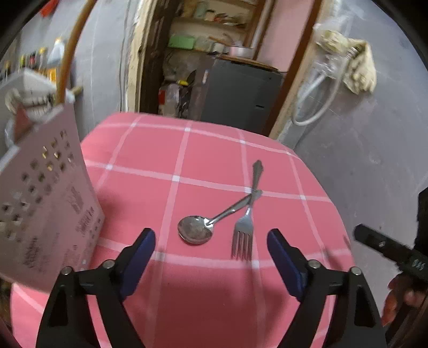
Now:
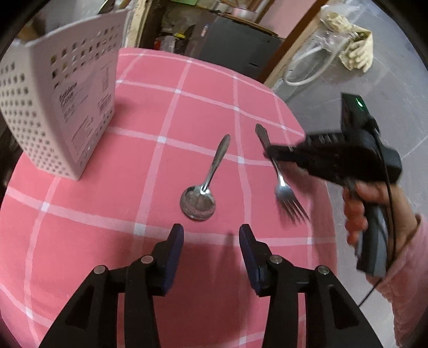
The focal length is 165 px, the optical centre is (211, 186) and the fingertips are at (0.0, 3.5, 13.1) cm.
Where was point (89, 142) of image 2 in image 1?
[81, 264]
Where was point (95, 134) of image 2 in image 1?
[86, 254]
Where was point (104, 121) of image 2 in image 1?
[92, 236]
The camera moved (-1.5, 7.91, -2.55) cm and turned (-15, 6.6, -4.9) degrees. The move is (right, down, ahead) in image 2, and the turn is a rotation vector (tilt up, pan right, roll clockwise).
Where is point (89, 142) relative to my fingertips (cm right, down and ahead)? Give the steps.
In image 1: (81, 264)
Lens distortion: too large to triangulate
Estimated depth: about 12.7 cm
Right of the camera: about -12.2 cm
Down from the camera: about -4.4 cm
From the fingertips = (right, down, depth) - fingertips = (-12.2, -4.4, 12.7) - (0.0, 3.5, 13.1) = (-12.2, -7.9, -0.4) cm
Would the fingertips close on that exact spot? no
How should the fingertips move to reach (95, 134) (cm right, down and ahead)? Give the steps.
In image 1: (86, 254)
Lens distortion: too large to triangulate
Estimated depth: about 13.5 cm
Right of the camera: about -12.1 cm
Down from the camera: about -5.4 cm
From the fingertips = (right, down, depth) - fingertips = (-12.1, -5.4, 13.5) - (0.0, 3.5, 13.1) = (-12.1, -8.9, 0.4) cm
Would the fingertips close on that exact spot? no
